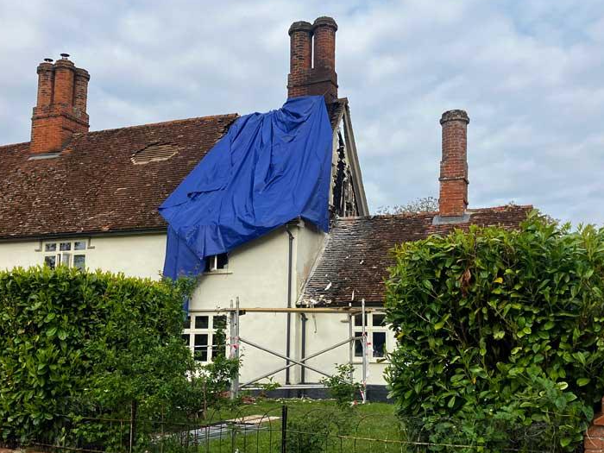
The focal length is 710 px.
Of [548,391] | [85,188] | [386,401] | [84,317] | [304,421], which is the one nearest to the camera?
[548,391]

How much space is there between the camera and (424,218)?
22241 millimetres

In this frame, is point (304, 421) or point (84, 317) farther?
point (84, 317)

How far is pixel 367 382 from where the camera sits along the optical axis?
62.4 ft

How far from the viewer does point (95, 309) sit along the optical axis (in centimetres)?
917

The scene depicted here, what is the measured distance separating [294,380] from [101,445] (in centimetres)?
1145

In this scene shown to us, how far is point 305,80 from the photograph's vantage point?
79.6 feet

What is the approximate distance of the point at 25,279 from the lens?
9203 mm

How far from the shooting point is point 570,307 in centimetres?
638

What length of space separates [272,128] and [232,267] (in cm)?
475

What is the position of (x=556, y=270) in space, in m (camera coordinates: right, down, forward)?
(2.32, 0.40, 6.42)

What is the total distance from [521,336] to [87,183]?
20.4 meters

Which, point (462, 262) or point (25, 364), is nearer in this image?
point (462, 262)

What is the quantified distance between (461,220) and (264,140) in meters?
6.58

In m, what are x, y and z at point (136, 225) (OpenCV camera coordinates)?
(-4.99, -0.03, 21.31)

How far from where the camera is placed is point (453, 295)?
6793 mm

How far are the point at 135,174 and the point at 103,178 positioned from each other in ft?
4.02

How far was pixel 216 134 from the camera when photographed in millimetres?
24543

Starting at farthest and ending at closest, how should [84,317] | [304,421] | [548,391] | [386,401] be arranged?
[386,401] → [84,317] → [304,421] → [548,391]

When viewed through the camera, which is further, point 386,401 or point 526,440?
point 386,401

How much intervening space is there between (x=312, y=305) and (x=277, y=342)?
4.82 ft

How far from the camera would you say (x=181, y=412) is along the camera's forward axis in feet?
27.4

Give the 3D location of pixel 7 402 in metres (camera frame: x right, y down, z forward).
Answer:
(-3.79, 2.27, 9.08)
